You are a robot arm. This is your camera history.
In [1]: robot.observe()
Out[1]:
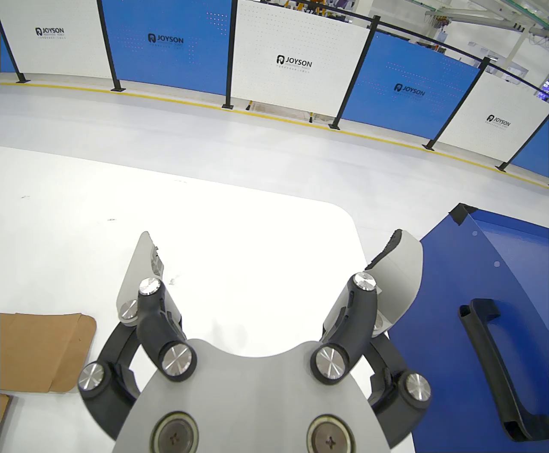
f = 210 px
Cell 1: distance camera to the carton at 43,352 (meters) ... 0.20
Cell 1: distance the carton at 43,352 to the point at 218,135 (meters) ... 2.12
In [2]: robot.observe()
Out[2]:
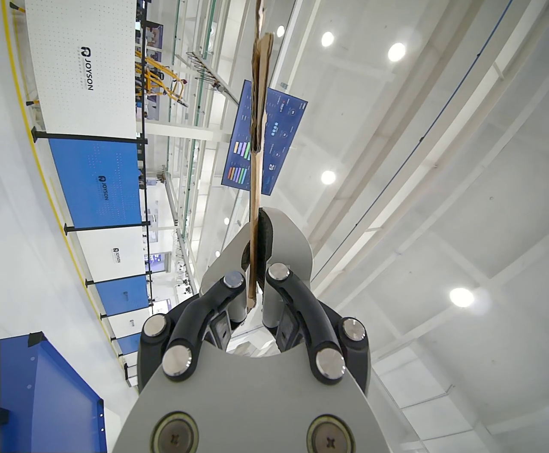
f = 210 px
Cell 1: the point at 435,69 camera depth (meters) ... 2.20
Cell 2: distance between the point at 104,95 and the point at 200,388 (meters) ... 3.00
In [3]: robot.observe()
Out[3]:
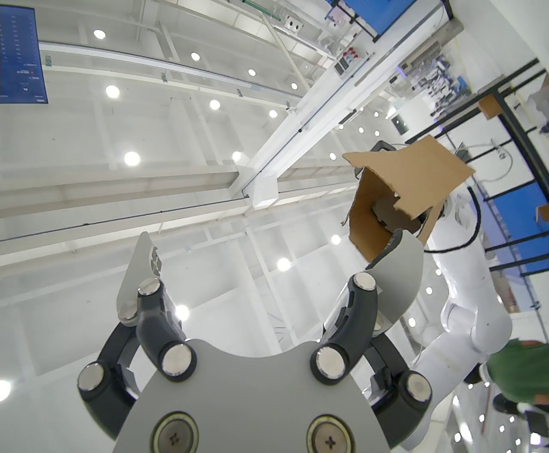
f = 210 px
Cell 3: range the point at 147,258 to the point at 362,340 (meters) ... 0.10
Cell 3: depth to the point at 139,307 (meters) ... 0.08
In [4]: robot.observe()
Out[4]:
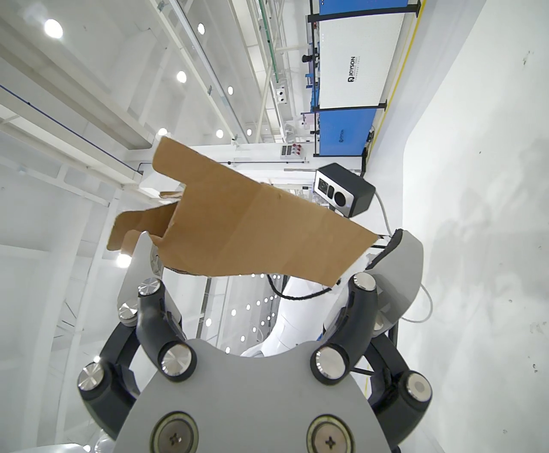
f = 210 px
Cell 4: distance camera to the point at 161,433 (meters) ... 0.05
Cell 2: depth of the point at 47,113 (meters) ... 2.01
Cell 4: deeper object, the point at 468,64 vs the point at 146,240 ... point at 468,64
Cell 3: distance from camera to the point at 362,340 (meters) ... 0.06
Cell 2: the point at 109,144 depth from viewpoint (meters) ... 2.46
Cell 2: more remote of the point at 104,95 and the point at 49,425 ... point at 104,95
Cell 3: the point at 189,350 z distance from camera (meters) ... 0.06
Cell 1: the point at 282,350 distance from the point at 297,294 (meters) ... 0.08
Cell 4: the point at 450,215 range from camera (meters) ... 0.30
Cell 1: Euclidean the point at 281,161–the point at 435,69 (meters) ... 2.30
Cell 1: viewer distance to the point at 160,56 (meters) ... 2.23
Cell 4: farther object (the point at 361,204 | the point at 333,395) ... point at 361,204
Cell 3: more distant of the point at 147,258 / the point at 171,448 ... point at 147,258
